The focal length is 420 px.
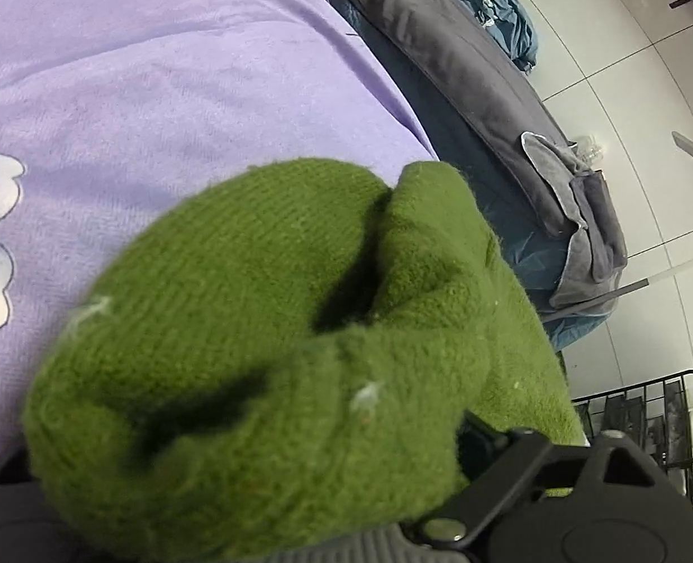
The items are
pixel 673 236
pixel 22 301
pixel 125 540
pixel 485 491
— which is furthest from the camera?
pixel 673 236

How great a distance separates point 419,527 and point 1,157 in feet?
0.595

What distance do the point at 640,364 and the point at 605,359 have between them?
144mm

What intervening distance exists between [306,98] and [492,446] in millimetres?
247

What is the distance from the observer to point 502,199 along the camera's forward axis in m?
0.723

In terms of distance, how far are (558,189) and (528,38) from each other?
0.840m

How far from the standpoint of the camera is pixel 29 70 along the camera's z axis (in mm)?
131

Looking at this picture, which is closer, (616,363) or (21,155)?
(21,155)

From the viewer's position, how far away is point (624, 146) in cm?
108.5

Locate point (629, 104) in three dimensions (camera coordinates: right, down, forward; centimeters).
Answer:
(91.3, -57.8, 102.3)

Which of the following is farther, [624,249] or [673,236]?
[673,236]

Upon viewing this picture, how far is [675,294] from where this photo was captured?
106.5cm

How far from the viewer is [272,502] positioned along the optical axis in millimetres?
52

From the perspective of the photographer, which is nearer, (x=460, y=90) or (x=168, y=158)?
(x=168, y=158)

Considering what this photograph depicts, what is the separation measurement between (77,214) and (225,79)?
0.127 meters

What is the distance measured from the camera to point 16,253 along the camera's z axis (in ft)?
0.374

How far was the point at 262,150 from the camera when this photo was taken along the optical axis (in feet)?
0.722

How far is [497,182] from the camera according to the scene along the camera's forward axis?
71.9cm

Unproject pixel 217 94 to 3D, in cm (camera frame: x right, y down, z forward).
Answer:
(-7.0, -10.6, 21.0)

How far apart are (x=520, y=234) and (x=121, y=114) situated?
2.308ft

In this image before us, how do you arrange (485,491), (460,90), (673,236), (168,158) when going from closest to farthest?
(485,491), (168,158), (460,90), (673,236)

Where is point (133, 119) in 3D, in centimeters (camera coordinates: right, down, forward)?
(-9.8, -7.7, 16.7)

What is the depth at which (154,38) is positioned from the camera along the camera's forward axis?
0.623 feet
